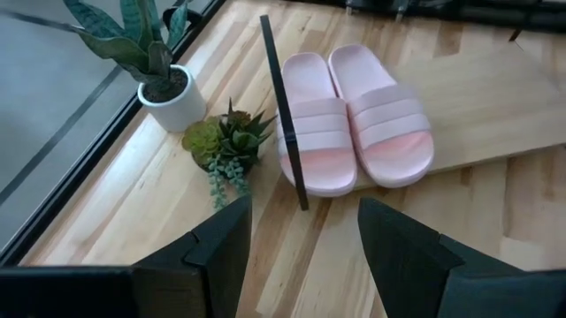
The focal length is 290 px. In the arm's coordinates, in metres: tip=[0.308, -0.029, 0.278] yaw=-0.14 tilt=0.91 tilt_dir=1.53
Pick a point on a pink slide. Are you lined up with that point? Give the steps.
Pink slide: at (390, 124)
Spot straight below the gripper: (321, 300)
Offset right in the image ≈ 0.100 m
Offset up in the image ≈ 0.192 m
Image right, in the arm's axes = (cos(yaw), sin(yaw)) = (cos(-0.14), sin(-0.14)) = (0.990, -0.140)
Image up, in the arm's axes = (-sin(yaw), cos(yaw)) = (0.140, 0.990)
Move = offset right × image right + offset up × image up = 0.100 × (0.990, -0.140) + 0.192 × (0.140, 0.990) = (0.126, 0.176) m
New position = tip + move = (0.308, -0.029) + (0.126, 0.176) = (0.434, 0.147) m
Length of the move = √(0.126² + 0.176²) = 0.216 m
Lined up (within 0.02 m)? 0.216 ≥ 0.02, so no
